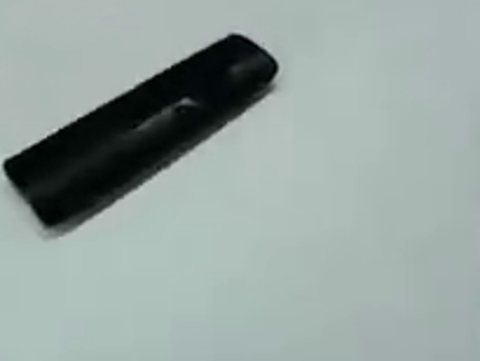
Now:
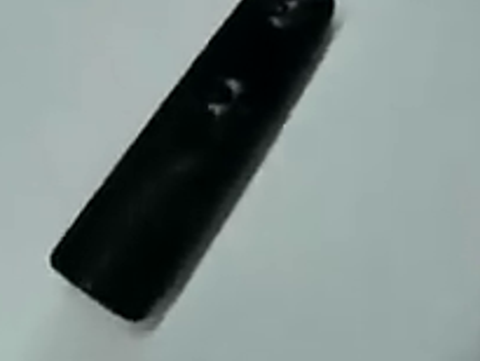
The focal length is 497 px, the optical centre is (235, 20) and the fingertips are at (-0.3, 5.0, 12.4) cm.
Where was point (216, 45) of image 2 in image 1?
[179, 69]
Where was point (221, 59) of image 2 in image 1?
[179, 79]
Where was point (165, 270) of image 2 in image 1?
[83, 200]
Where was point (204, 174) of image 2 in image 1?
[137, 149]
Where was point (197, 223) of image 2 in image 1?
[119, 179]
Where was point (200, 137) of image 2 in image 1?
[143, 123]
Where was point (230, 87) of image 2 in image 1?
[183, 102]
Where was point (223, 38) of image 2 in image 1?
[186, 66]
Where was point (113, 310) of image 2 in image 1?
[37, 213]
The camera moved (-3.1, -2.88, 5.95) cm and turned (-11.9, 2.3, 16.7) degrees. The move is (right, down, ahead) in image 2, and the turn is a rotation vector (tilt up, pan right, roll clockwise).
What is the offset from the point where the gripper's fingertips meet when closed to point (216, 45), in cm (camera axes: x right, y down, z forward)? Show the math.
In image 1: (179, 69)
Lens distortion: small
Corrected for the turn = (179, 69) rotated by (11.9, -2.3, -16.7) degrees = (161, -16)
Parallax in y = -16 − 45 = -61 px
Pixels from centre = -16 − 20 = -36 px
Depth = (focal length × move down − pixels from centre × move ahead) ÷ parallax = (497 × (-2.88) − (-36) × 5.95) ÷ (-61) = (-1431.36 − (-214.2)) ÷ (-61) = -1217.16 ÷ (-61) = 20.0 cm
Right of the camera = (x − centre x) × depth ÷ focal length = (216 − 235) × 20.0 ÷ 497 = -0.8 cm
Down from the camera = (y − centre y) × depth ÷ focal length = (45 − 20) × 20.0 ÷ 497 = 1.0 cm
From the fingertips = (right, down, depth) − fingertips = (-0.8, 1.0, 20.0) − (-0.3, 5.0, 12.4) = (-0.5, -4.0, 7.6) cm
Between the fingers? no
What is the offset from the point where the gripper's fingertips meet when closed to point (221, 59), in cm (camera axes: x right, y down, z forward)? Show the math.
In image 1: (179, 79)
Lens distortion: small
Corrected for the turn = (179, 79) rotated by (11.9, -2.3, -16.7) degrees = (164, -7)
Parallax in y = -7 − 59 = -66 px
Pixels from centre = -7 − 20 = -27 px
Depth = (focal length × move down − pixels from centre × move ahead) ÷ parallax = (497 × (-2.88) − (-27) × 5.95) ÷ (-66) = (-1431.36 − (-160.65)) ÷ (-66) = -1270.71 ÷ (-66) = 19.3 cm
Right of the camera = (x − centre x) × depth ÷ focal length = (221 − 235) × 19.3 ÷ 497 = -0.5 cm
Down from the camera = (y − centre y) × depth ÷ focal length = (59 − 20) × 19.3 ÷ 497 = 1.5 cm
From the fingertips = (right, down, depth) − fingertips = (-0.5, 1.5, 19.3) − (-0.3, 5.0, 12.4) = (-0.2, -3.5, 6.9) cm
Between the fingers? no
